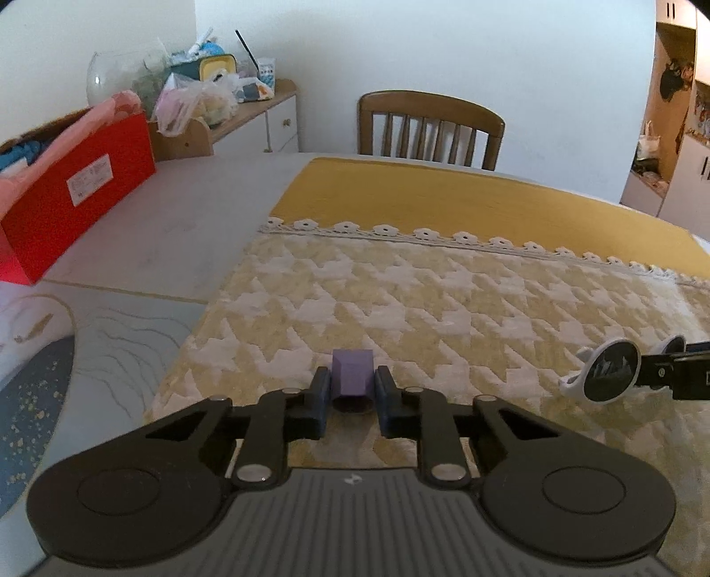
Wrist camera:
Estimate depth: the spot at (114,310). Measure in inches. 8.2 inches or so.
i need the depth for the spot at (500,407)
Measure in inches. It's 3.4 inches away.
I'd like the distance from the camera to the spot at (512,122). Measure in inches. It's roughly 35.2 inches from the lens.
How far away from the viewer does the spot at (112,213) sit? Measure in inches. It's about 13.1 inches away.
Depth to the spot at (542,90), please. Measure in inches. Around 31.3 inches.
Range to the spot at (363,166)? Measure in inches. The camera is 15.6 inches from the spot at (363,166).
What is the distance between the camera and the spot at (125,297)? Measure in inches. It's 8.7 inches away.
